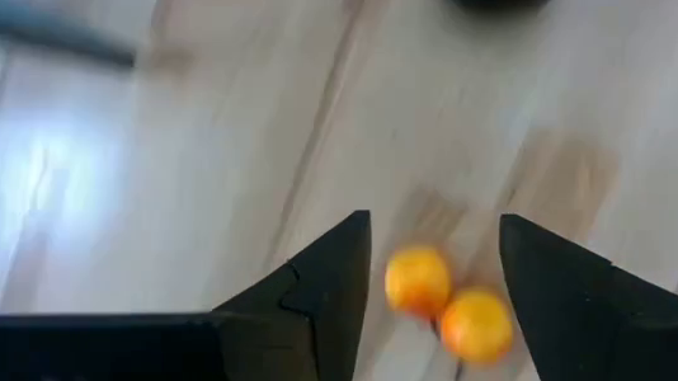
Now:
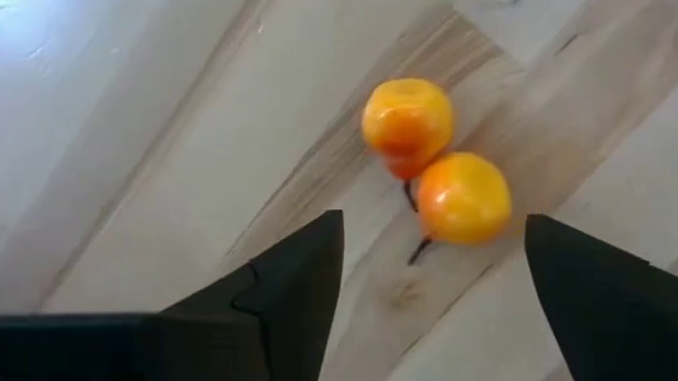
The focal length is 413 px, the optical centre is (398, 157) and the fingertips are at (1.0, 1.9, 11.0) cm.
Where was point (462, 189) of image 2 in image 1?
[470, 324]
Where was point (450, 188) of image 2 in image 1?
[463, 326]
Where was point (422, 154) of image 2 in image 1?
[435, 305]
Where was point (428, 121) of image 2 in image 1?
[431, 283]
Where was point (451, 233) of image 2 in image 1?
[474, 358]
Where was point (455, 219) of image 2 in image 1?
[472, 347]
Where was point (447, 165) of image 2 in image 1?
[456, 307]
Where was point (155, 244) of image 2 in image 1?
out of view
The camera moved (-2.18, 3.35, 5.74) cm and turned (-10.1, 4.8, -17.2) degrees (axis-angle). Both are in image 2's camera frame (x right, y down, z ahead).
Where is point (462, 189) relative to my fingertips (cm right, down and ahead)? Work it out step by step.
Same point in image 1: (470, 324)
Lens distortion: small
Without the rotation = (470, 324) rotated by (10.1, -4.8, 17.2) degrees = (393, 252)
Shift in x = 393 - 462 = -69 px
Pixels from centre = 393 - 398 = -5 px
Depth = (focal length * move right - pixels from centre * move ahead) / shift = (413 * (-2.18) - (-5) * 5.74) / (-69) = (-900.34 - (-28.7)) / (-69) = -871.64 / (-69) = 12.6 cm
Right of the camera = (x - centre x) * depth / focal length = (462 - 398) * 12.6 / 413 = 2.0 cm
Down from the camera = (y - centre y) * depth / focal length = (189 - 157) * 12.6 / 413 = 1.0 cm
Offset = (right, down, depth) - fingertips = (2.0, 1.0, 12.6) - (1.0, 1.9, 11.0) = (1.0, -0.9, 1.6) cm
Between the fingers? no
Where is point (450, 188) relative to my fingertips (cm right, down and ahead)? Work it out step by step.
Same point in image 1: (463, 326)
Lens distortion: small
Without the rotation = (463, 326) rotated by (10.1, -4.8, 17.2) degrees = (387, 252)
Shift in y = 252 - 188 = 64 px
Pixels from centre = 252 - 157 = 95 px
Depth = (focal length * move down - pixels from centre * move ahead) / shift = (413 * 3.35 - 95 * 5.74) / 64 = (1383.55 - 545.3) / 64 = 838.25 / 64 = 13.1 cm
Right of the camera = (x - centre x) * depth / focal length = (450 - 398) * 13.1 / 413 = 1.6 cm
Down from the camera = (y - centre y) * depth / focal length = (188 - 157) * 13.1 / 413 = 1.0 cm
Offset = (right, down, depth) - fingertips = (1.6, 1.0, 13.1) - (1.0, 1.9, 11.0) = (0.6, -0.9, 2.1) cm
Between the fingers? no
